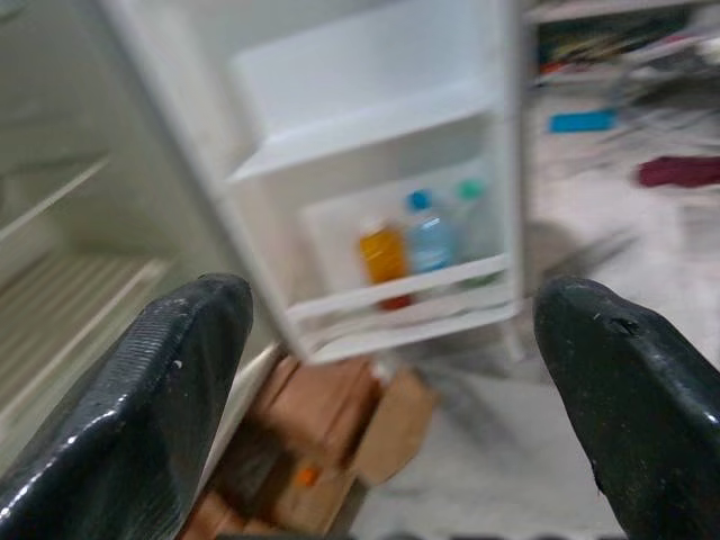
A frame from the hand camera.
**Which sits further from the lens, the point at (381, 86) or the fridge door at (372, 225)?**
the fridge door at (372, 225)

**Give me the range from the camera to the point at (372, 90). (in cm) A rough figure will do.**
54 cm

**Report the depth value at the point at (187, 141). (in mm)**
487 mm

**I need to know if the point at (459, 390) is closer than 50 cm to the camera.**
no

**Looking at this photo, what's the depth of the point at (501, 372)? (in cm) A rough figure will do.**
96 cm

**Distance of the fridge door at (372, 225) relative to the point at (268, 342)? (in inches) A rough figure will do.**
13 in

